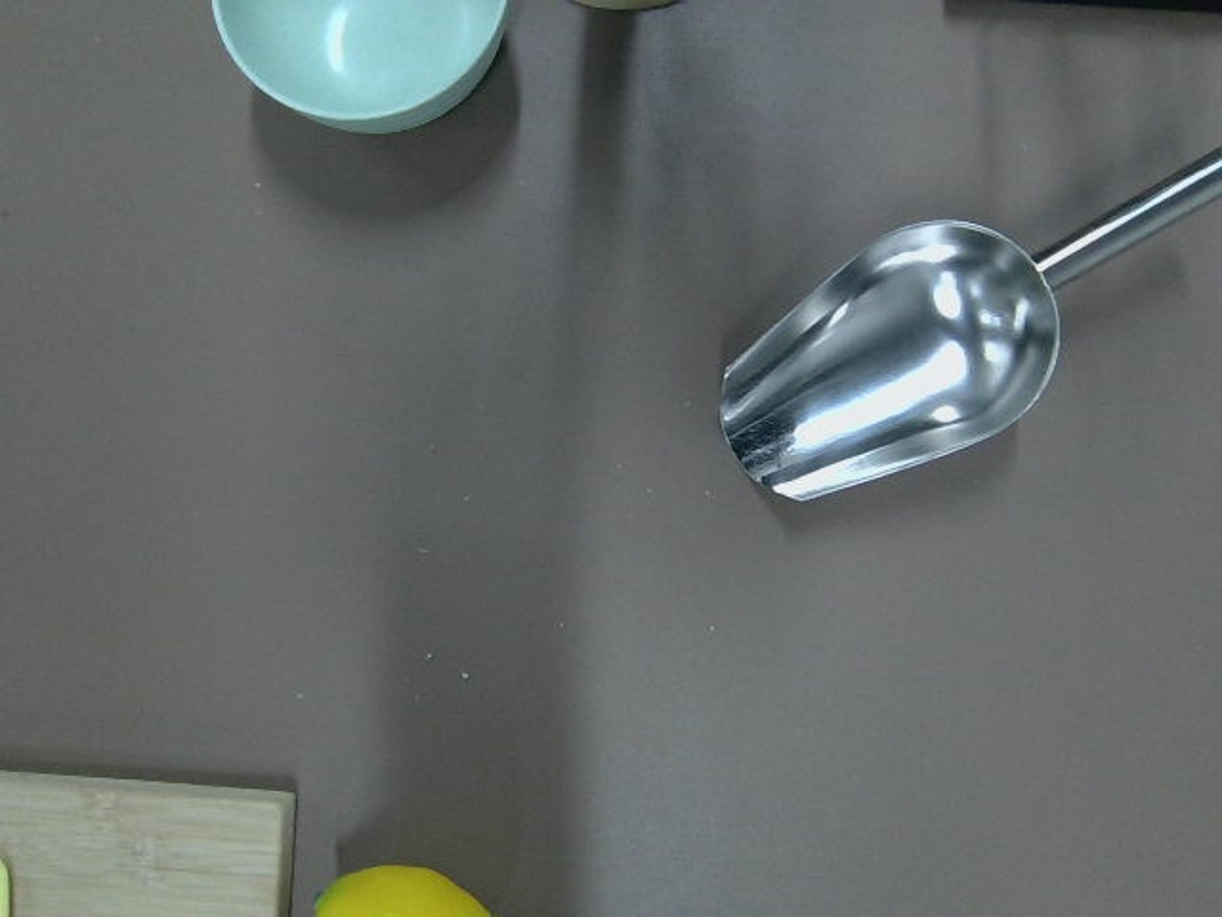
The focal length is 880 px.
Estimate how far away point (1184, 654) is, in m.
0.40
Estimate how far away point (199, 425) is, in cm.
43.1
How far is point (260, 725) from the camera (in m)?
0.42
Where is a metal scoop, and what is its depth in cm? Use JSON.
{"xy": [919, 352], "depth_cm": 38.7}
